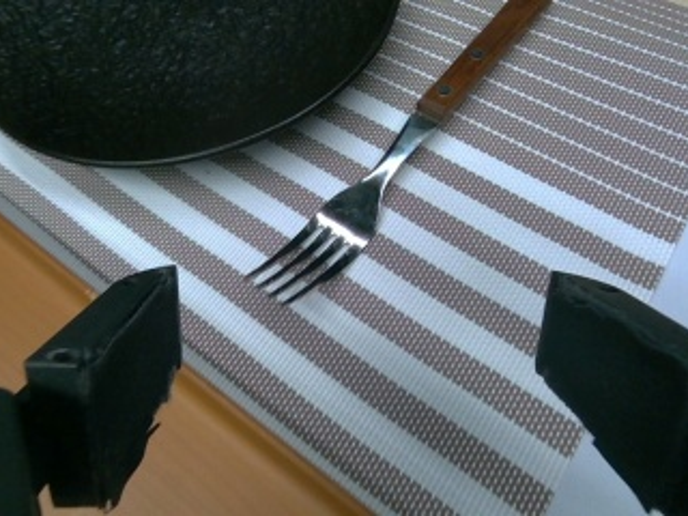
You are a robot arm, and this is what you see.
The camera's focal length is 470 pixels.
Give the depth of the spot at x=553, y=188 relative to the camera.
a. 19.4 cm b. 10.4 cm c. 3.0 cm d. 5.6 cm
a

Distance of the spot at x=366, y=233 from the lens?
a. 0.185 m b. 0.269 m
a

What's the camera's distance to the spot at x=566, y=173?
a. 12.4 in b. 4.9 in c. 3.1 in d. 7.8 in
d

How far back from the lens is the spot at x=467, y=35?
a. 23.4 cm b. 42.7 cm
a

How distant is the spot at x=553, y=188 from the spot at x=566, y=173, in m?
0.010 m

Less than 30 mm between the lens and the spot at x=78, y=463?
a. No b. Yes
a

